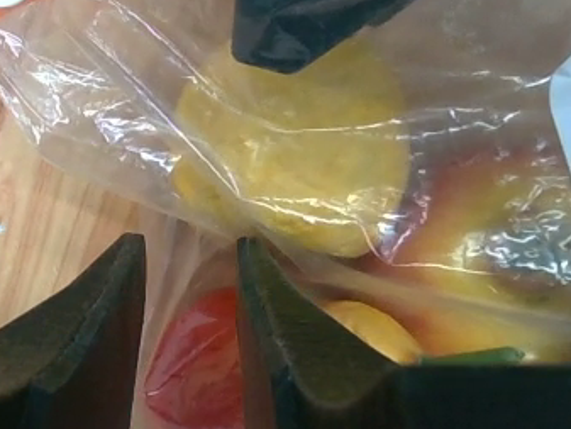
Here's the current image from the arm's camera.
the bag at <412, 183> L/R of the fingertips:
right
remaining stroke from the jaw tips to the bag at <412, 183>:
1.4 cm
